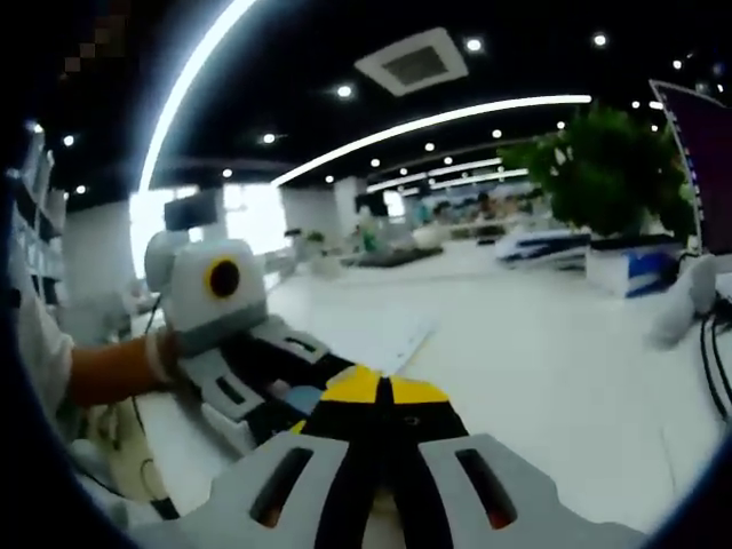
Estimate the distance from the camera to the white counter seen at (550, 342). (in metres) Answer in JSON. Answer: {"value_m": 0.16}
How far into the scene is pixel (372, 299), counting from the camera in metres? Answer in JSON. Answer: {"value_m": 0.41}
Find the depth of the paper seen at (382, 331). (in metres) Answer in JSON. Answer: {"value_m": 0.27}
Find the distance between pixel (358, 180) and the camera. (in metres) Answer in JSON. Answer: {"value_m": 5.47}
